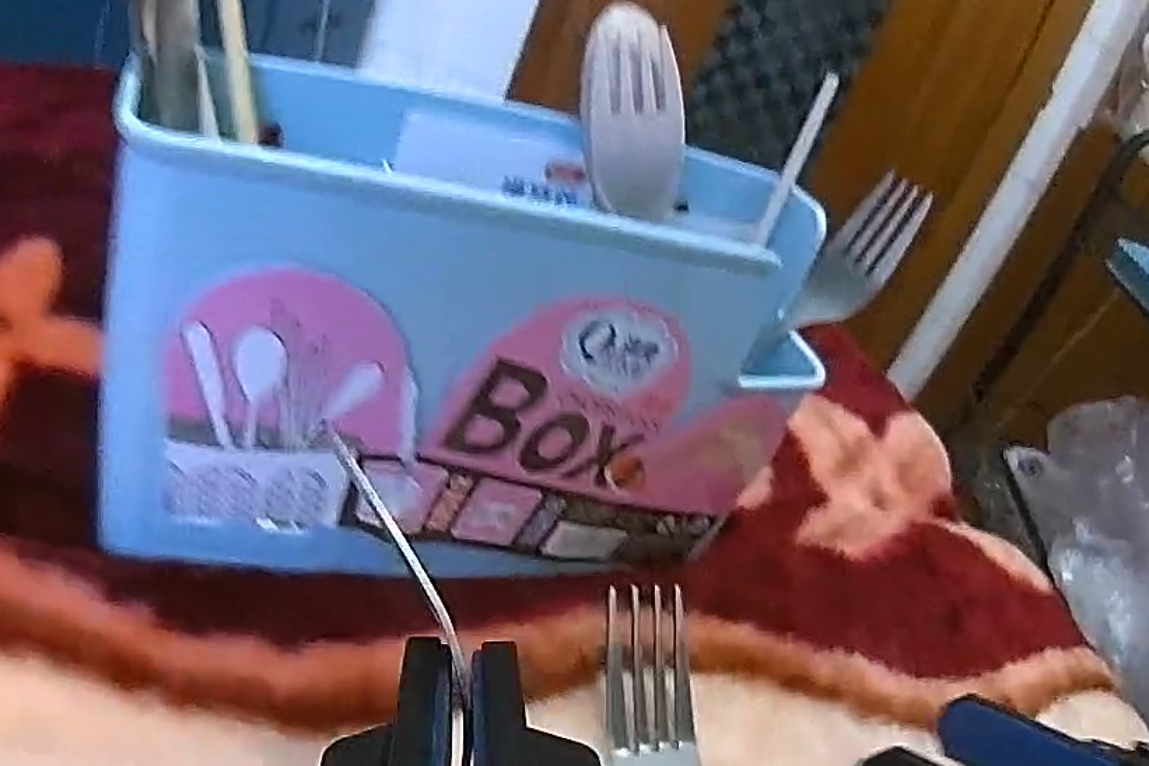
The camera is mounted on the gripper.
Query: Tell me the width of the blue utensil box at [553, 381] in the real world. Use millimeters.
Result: around 123 millimeters
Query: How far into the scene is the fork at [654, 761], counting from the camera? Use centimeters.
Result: around 19.5 centimeters
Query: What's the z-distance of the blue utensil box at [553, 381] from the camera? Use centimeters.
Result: around 19.2 centimeters
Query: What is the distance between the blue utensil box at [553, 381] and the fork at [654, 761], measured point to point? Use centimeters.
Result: around 9.4 centimeters
